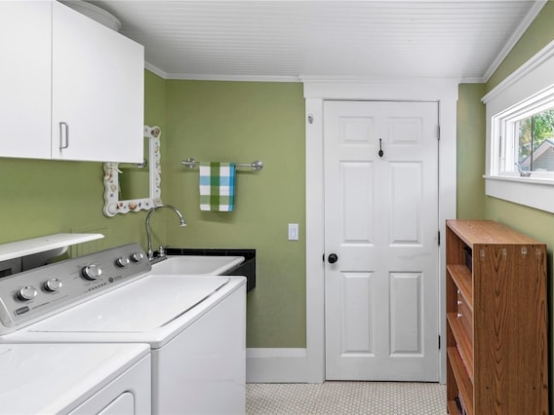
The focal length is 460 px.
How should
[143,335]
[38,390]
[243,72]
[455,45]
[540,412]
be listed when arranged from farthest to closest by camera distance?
[243,72]
[455,45]
[540,412]
[143,335]
[38,390]

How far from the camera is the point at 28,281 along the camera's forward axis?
1.67 m

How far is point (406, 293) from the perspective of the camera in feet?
10.4

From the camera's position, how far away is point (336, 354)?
3.22m

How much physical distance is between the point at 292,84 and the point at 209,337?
1950mm

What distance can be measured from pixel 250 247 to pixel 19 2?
207 centimetres

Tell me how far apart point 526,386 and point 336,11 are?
179 centimetres

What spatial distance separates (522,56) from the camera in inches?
89.5

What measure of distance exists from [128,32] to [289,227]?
159cm

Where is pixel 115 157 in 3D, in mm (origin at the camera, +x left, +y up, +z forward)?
(709, 221, 2039)

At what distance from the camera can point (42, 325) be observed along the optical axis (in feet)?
5.29

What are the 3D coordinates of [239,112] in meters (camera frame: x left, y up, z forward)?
(0.26, 0.66, 3.21)

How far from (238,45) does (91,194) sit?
3.72ft

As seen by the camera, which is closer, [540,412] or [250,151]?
[540,412]

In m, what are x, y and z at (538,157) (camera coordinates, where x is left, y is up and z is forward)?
(-1.33, 0.26, 2.31)

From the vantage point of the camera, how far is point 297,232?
321 centimetres

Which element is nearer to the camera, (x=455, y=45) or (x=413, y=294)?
(x=455, y=45)

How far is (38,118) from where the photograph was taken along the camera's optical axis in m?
1.59

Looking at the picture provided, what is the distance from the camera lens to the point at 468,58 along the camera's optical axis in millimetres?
2695

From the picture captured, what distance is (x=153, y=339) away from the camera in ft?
4.79

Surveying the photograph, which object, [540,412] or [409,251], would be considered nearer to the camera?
[540,412]

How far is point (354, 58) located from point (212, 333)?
1.80 meters

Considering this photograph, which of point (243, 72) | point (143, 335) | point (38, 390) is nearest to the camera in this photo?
point (38, 390)
